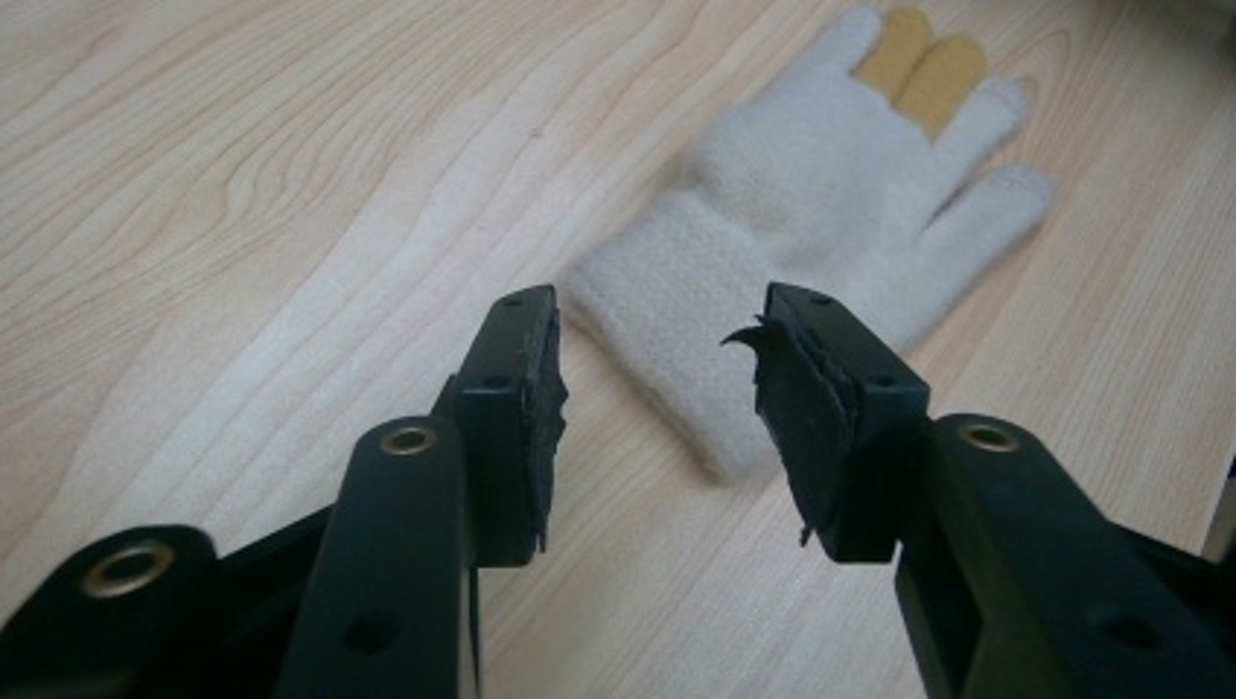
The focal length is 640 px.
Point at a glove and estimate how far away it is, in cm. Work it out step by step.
Position in the image: (826, 199)
Endpoints: (721, 121), (918, 340)
Size in the image = sqrt((918 - 721)^2 + (340 - 121)^2) = 295 px
Actual size: about 9.1 cm
Depth = focal length * actual size / size in the image = 640 * 9.1 / 295 = 19.7 cm
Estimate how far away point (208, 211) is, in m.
0.180
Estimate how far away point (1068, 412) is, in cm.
19.4
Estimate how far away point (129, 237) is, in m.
0.173
